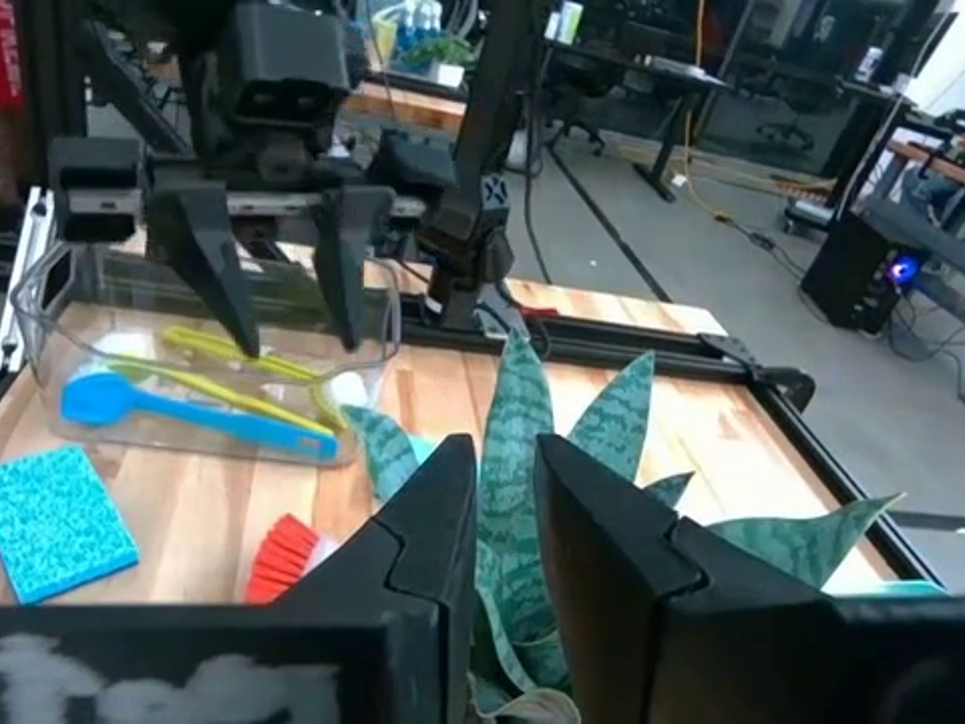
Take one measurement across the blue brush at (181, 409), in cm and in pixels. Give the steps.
Real size ≈ 16.3 cm
Opposite edges: (62, 392), (305, 428)
Size in the image = √((305 − 62)² + (428 − 392)²) = 246 px
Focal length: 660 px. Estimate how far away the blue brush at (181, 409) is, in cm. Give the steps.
Depth = focal length × real size ÷ size in the image = 660 × 16.3 ÷ 246 = 43.7 cm
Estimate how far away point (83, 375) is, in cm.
43.2
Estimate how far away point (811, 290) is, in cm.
351.2
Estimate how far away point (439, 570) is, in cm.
6.3
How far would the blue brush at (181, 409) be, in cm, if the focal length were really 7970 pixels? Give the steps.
Depth = focal length × real size ÷ size in the image = 7970 × 16.3 ÷ 246 = 528.1 cm
